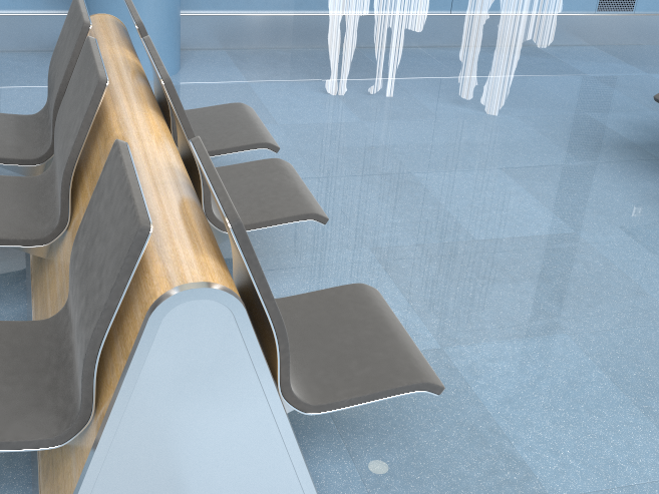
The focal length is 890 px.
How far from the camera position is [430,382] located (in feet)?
7.29

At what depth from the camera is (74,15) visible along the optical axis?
3.36m

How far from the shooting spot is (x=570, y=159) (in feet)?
15.8

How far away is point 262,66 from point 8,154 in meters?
2.84

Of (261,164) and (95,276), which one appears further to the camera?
(261,164)

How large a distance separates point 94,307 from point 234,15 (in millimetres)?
4537

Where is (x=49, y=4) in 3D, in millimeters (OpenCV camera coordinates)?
(-1823, -1581, 5719)

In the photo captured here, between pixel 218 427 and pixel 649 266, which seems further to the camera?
pixel 649 266

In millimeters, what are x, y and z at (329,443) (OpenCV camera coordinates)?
(0, 573, 2600)

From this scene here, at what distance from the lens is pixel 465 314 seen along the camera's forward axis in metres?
3.31

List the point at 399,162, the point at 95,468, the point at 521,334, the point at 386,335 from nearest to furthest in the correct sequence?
the point at 95,468 < the point at 386,335 < the point at 521,334 < the point at 399,162

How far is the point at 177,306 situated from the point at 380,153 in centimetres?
299

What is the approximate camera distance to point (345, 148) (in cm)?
469

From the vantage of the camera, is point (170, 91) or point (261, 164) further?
point (261, 164)

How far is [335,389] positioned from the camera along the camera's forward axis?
219 centimetres

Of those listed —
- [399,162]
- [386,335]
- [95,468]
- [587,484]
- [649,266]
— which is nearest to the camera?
[95,468]

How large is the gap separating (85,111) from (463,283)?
163 cm

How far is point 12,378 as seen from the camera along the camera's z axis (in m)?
2.12

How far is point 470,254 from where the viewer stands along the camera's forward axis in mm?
3737

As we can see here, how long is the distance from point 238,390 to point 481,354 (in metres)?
1.35

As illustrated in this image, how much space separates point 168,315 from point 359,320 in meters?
0.77

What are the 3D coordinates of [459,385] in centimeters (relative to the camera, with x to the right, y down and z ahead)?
(42, 45, 291)

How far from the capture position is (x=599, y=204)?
430cm
